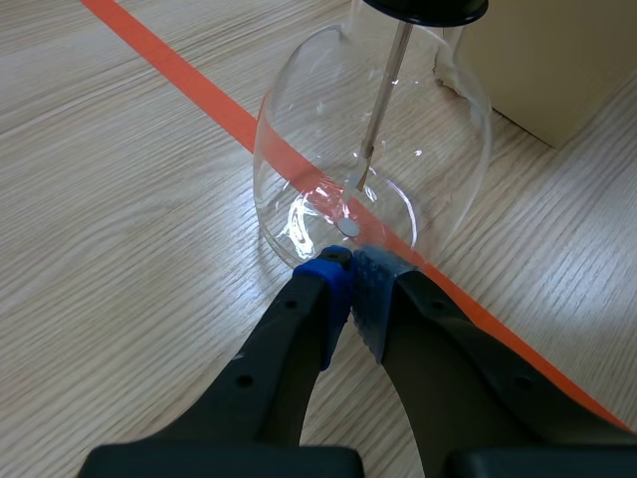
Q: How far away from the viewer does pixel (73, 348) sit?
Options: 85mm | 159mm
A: 159mm
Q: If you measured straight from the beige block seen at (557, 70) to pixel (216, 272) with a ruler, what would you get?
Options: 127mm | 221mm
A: 221mm
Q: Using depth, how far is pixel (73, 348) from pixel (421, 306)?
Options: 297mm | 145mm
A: 145mm
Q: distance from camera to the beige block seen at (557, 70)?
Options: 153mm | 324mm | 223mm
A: 223mm
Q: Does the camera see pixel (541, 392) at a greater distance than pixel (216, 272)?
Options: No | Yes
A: No
